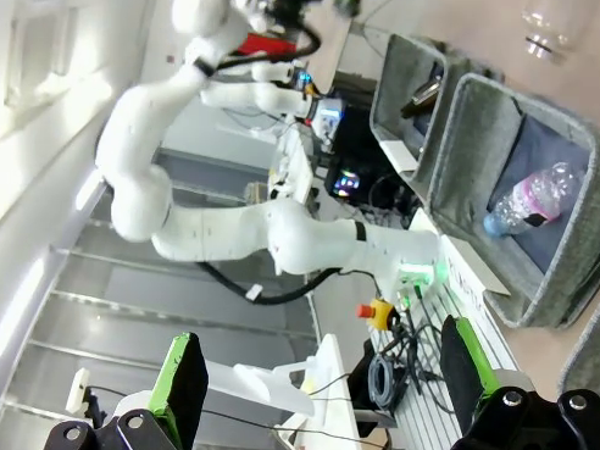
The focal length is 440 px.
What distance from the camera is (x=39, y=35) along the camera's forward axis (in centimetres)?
254.6

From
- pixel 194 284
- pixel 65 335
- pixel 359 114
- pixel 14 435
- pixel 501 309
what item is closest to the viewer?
pixel 501 309

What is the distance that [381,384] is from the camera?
1.092m

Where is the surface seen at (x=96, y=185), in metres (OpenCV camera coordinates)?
(-2.334, -0.454, 4.771)

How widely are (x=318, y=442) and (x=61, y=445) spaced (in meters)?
1.230

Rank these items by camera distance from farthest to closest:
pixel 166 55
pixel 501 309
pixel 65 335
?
pixel 166 55 → pixel 65 335 → pixel 501 309

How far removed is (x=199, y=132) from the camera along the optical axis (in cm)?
579.2

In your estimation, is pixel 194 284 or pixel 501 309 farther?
pixel 194 284

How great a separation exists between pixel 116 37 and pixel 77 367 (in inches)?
130.01

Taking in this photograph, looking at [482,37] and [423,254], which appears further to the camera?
[423,254]

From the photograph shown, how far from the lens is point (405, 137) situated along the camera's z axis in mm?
946

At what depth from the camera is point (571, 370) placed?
33.8 centimetres

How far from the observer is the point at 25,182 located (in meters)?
2.867

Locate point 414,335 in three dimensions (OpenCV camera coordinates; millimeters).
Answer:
(266, 259, 1000)

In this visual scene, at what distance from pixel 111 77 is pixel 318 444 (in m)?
4.457

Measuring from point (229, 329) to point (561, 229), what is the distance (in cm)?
370.4

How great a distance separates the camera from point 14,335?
2.886 metres

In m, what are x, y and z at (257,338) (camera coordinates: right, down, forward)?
(-0.385, 1.031, 3.971)

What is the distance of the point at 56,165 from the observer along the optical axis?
3510 mm

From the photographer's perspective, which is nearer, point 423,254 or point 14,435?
point 423,254

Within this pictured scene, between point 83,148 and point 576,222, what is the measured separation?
455.5 centimetres

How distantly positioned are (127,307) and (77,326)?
500 mm

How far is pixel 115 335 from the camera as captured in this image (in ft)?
11.171
